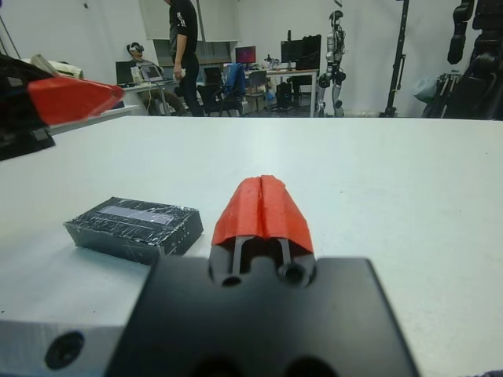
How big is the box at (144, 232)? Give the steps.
True span ~ 12.1 cm
Endpoints: (68, 222), (195, 239)
Span in the image = sqrt((195 - 68)**2 + (239 - 222)**2) = 128 px
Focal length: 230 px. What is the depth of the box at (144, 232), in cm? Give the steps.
Depth = focal length * true span / span in the image = 230 * 12.1 / 128 = 21.7 cm
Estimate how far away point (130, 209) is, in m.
0.234
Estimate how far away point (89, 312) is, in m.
0.160
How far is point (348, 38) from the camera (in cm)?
219.9
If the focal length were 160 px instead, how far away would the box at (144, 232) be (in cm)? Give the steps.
Depth = focal length * true span / span in the image = 160 * 12.1 / 128 = 15.1 cm
